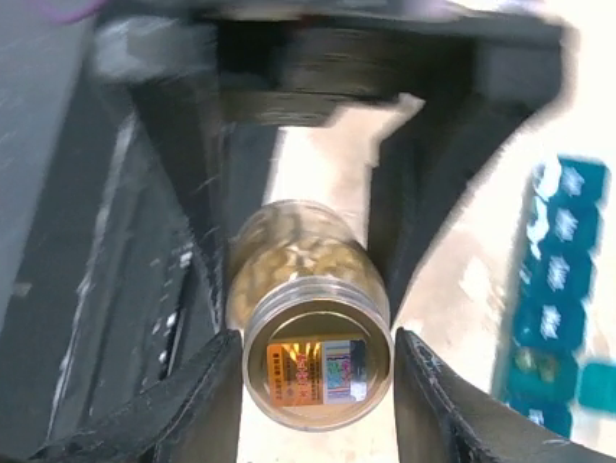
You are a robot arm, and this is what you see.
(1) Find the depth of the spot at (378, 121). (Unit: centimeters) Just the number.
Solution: 37.4
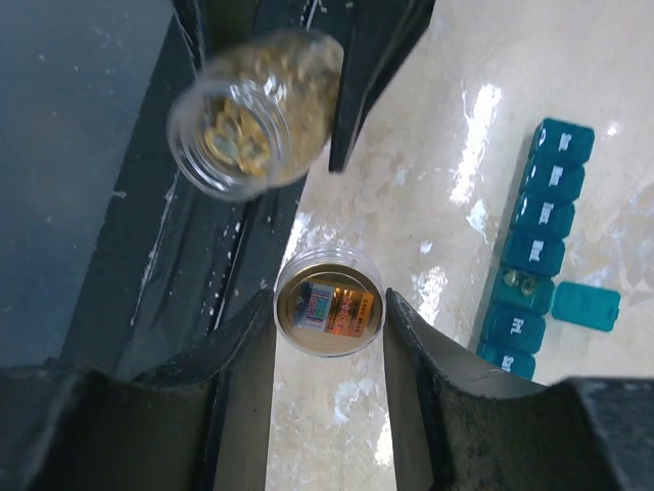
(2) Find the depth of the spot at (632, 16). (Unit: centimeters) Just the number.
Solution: 31.9
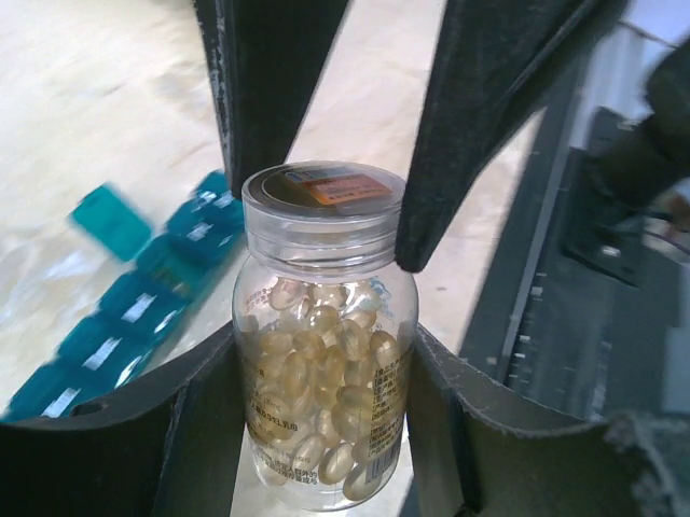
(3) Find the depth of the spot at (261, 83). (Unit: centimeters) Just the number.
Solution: 8.5
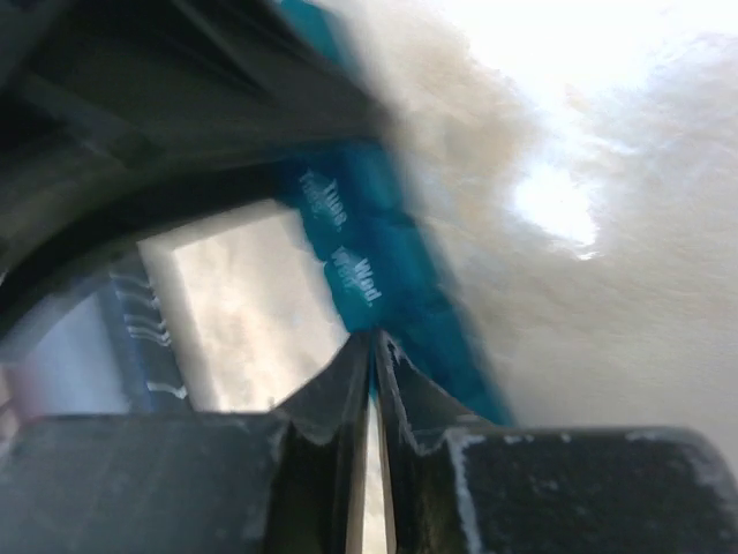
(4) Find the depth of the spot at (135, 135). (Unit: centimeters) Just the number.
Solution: 8.6
